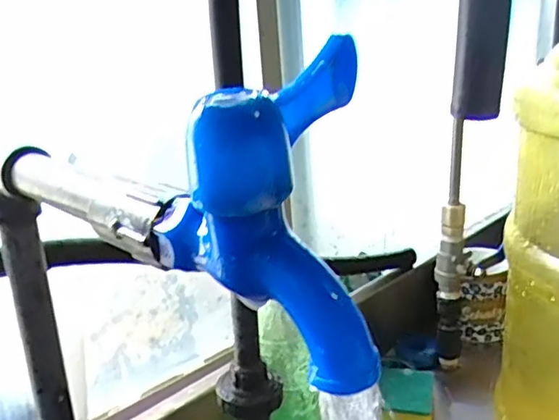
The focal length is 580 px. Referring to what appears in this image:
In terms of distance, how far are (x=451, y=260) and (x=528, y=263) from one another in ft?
0.659

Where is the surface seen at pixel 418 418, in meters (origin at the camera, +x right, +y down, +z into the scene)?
(0.140, 0.210, 0.584)

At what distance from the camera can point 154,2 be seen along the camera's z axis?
1.274ft

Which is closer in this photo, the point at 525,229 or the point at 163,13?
the point at 163,13

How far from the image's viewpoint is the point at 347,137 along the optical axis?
76.8 centimetres

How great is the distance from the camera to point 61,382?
33.8 cm

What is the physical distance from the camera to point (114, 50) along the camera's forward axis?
418 mm

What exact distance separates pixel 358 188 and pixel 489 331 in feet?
0.893

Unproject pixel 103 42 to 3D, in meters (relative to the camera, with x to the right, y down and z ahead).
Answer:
(-0.128, -0.122, 0.422)

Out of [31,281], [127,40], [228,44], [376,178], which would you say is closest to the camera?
[31,281]

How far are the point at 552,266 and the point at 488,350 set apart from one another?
356mm

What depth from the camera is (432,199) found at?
817mm

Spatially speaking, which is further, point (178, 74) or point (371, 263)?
point (371, 263)

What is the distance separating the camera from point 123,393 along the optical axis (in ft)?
2.027

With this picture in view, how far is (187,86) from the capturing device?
393mm

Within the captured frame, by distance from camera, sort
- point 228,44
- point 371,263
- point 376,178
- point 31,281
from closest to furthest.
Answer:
point 31,281 → point 228,44 → point 371,263 → point 376,178

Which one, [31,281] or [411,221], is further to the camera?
[411,221]

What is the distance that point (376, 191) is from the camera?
2.810ft

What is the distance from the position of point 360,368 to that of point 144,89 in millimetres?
314

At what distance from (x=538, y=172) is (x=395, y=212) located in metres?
0.481

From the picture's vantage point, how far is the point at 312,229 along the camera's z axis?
28.79 inches

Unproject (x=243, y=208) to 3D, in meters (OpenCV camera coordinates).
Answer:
(-0.010, 0.000, 0.155)

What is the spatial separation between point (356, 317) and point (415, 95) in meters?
0.432
